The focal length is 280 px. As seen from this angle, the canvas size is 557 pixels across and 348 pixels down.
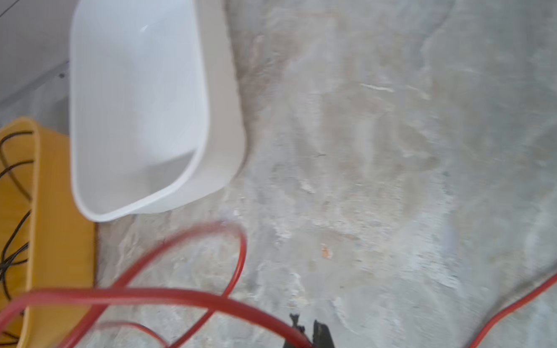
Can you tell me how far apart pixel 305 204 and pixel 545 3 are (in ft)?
0.682

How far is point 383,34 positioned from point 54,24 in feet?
1.498

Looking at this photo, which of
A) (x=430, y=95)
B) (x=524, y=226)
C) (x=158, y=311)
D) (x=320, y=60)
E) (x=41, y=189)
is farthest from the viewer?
(x=41, y=189)

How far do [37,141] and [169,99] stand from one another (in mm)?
136

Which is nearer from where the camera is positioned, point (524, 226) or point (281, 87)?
point (524, 226)

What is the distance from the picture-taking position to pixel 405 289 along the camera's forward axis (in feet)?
0.602

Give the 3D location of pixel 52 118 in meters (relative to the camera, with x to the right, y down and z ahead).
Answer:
(-0.329, -0.077, 0.464)

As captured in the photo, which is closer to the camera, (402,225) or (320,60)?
(402,225)

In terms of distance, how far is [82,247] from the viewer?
340mm

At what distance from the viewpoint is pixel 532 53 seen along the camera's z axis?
0.167 metres

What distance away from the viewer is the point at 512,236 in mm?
157

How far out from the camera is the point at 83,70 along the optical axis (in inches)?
12.60

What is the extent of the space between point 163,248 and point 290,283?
143mm

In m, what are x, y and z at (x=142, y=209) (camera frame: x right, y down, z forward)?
(-0.108, 0.027, 0.244)

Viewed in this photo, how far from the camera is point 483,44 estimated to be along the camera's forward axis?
182 millimetres

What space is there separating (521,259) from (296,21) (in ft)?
0.813

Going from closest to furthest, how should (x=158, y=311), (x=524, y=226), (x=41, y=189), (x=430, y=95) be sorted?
(x=524, y=226) < (x=430, y=95) < (x=158, y=311) < (x=41, y=189)

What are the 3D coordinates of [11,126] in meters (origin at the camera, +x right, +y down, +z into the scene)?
(-0.300, -0.051, 0.363)

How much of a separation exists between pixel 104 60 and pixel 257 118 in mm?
198

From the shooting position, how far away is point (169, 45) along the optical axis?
13.54 inches

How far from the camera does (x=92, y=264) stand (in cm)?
34.7

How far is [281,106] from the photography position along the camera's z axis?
0.259 meters

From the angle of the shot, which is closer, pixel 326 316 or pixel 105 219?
pixel 326 316
